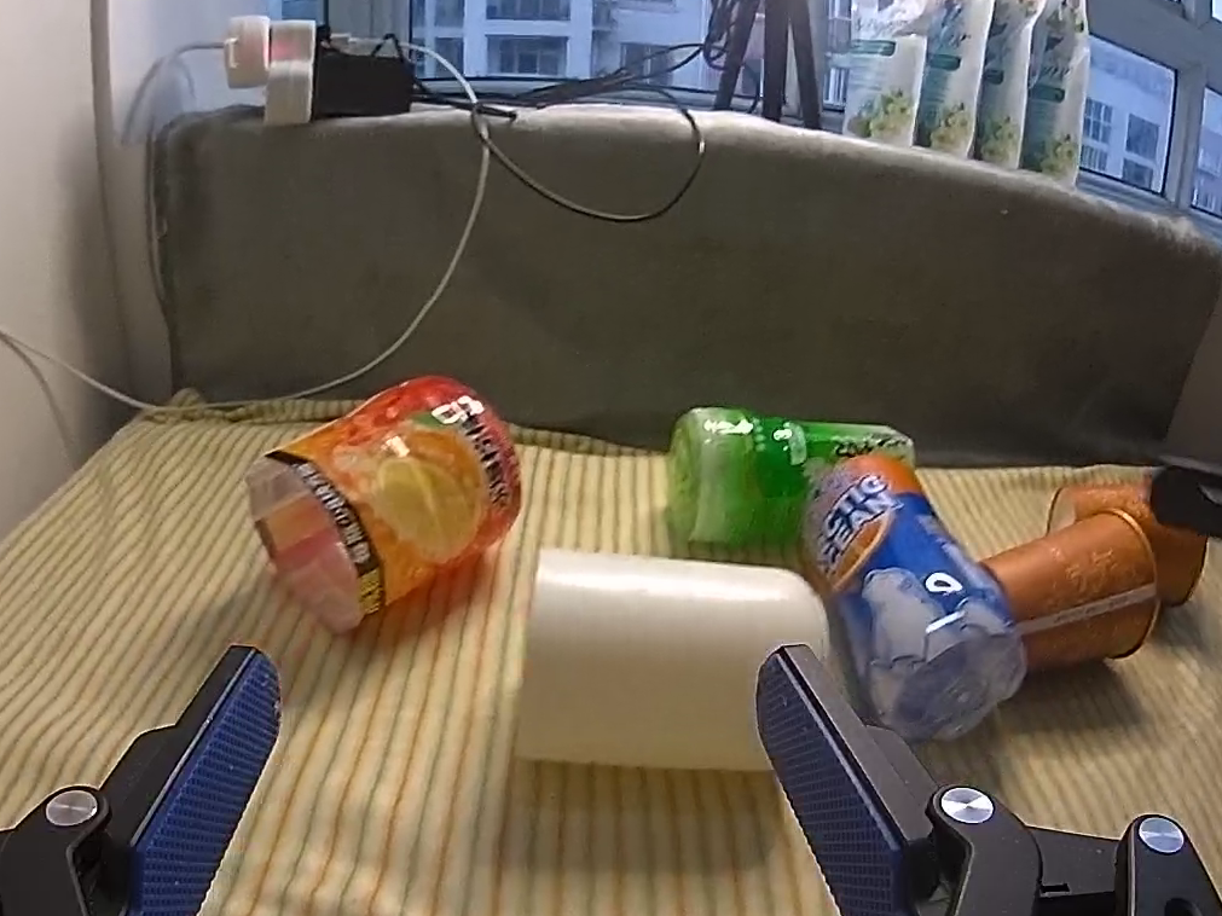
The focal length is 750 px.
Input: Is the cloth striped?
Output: Yes, the cloth has stripes.
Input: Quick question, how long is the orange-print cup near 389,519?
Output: 4.8 inches
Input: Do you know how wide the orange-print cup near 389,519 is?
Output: 3.0 inches
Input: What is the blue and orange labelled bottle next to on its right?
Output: It is next to the copper-coloured cups.
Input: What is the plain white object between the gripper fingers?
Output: A white cylindrical container
